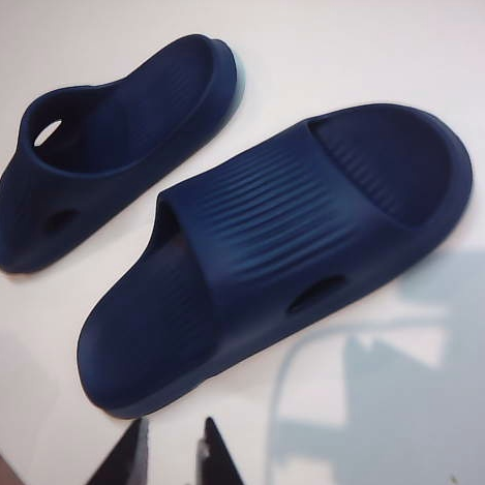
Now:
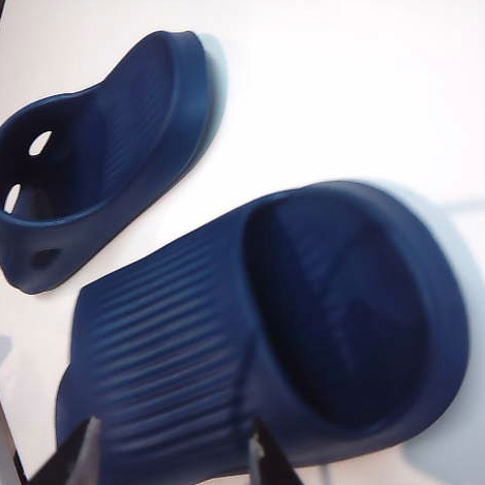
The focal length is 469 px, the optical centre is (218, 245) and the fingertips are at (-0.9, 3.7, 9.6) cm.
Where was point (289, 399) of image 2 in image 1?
[379, 215]
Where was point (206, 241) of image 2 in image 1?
[278, 145]
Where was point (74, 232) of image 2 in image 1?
[102, 190]
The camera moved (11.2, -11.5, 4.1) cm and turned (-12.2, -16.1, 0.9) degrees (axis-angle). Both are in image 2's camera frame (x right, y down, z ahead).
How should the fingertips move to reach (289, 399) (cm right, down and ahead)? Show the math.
Match in image 1: (379, 215)
Lens distortion: small
Corrected for the turn = (379, 215) rotated by (12.2, 16.1, -0.9) degrees = (557, 93)
Parallax in y = 93 - 399 = -306 px
Pixels from centre = 93 - 245 = -152 px
Depth = (focal length * move down - pixels from centre * move ahead) / parallax = (469 * (-11.5) - (-152) * 4.1) / (-306) = (-5393.5 - (-623.2)) / (-306) = -4770.3 / (-306) = 15.6 cm
Right of the camera = (x - centre x) * depth / focal length = (289 - 218) * 15.6 / 469 = 2.4 cm
Down from the camera = (y - centre y) * depth / focal length = (399 - 245) * 15.6 / 469 = 5.1 cm
From the fingertips = (right, down, depth) - fingertips = (2.4, 5.1, 15.6) - (-0.9, 3.7, 9.6) = (3.3, 1.4, 6.0) cm
Between the fingers? no
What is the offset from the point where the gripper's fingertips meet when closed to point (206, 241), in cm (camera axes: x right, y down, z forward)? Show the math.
Match in image 1: (278, 145)
Lens distortion: small
Corrected for the turn = (278, 145) rotated by (12.2, 16.1, -0.9) degrees = (429, 17)
Parallax in y = 17 - 241 = -224 px
Pixels from centre = 17 - 245 = -228 px
Depth = (focal length * move down - pixels from centre * move ahead) / parallax = (469 * (-11.5) - (-228) * 4.1) / (-224) = (-5393.5 - (-934.8)) / (-224) = -4458.7 / (-224) = 19.9 cm
Right of the camera = (x - centre x) * depth / focal length = (206 - 218) * 19.9 / 469 = -0.5 cm
Down from the camera = (y - centre y) * depth / focal length = (241 - 245) * 19.9 / 469 = -0.2 cm
From the fingertips = (right, down, depth) - fingertips = (-0.5, -0.2, 19.9) - (-0.9, 3.7, 9.6) = (0.4, -3.9, 10.3) cm
Between the fingers? no
